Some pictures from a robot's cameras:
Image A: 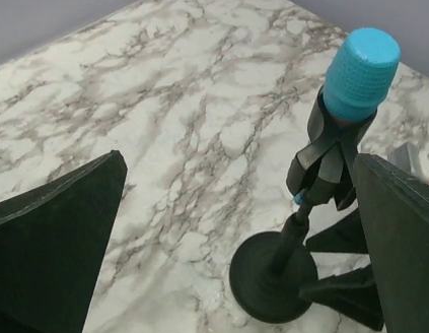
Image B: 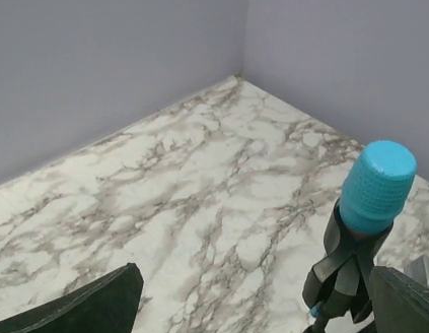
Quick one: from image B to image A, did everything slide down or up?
Up
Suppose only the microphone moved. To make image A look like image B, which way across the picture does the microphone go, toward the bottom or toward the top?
Toward the bottom
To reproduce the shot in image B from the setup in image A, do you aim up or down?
Up
